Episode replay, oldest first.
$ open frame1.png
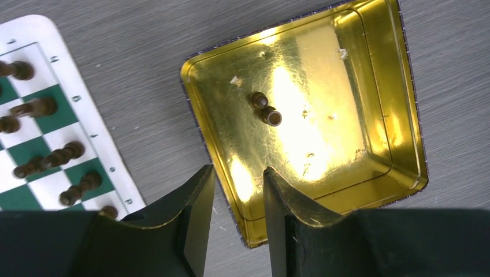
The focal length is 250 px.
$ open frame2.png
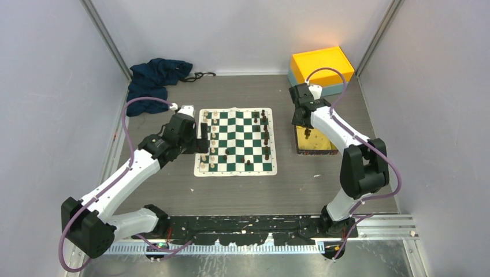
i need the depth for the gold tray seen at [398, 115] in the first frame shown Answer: Around 21.9 cm
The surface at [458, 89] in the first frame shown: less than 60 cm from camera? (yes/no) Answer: Yes
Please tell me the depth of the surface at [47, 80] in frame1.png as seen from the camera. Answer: Around 22.1 cm
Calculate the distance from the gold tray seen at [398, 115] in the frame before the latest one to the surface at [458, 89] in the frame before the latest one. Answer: Around 9.6 cm
